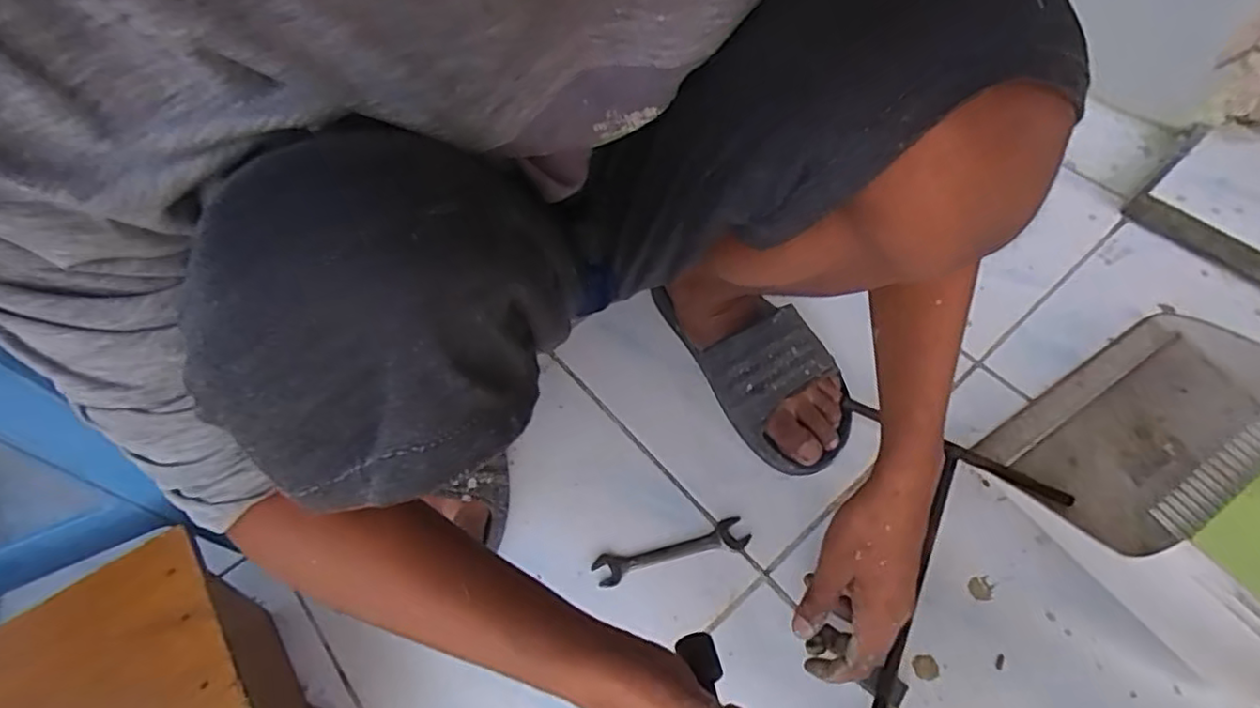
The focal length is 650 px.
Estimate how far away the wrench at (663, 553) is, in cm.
54.0
